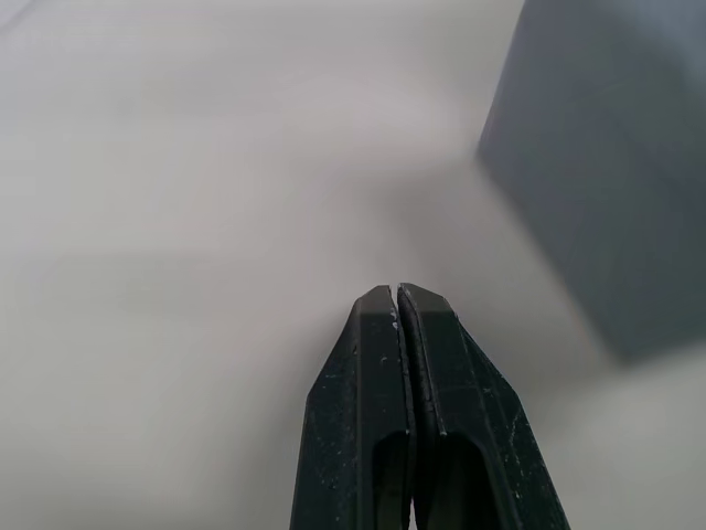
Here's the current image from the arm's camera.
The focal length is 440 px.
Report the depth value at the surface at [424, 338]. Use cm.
6.9 centimeters
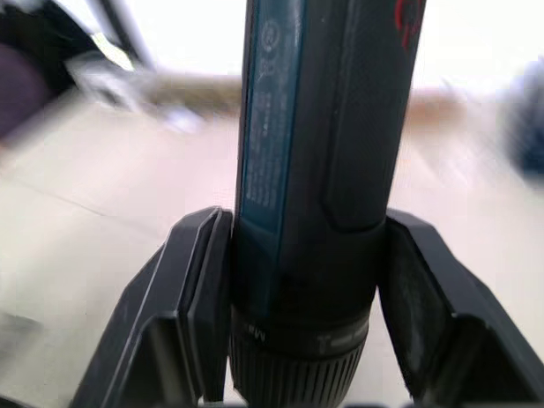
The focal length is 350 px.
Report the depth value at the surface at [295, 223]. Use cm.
6.8 centimeters
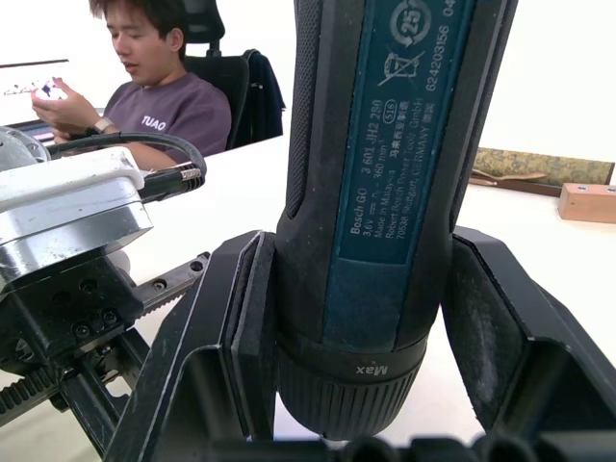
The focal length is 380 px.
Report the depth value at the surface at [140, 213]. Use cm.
11.2 centimeters
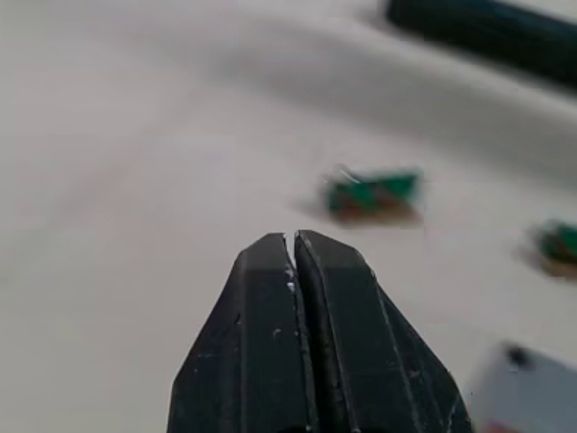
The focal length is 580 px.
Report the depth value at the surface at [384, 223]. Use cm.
27.3 centimeters
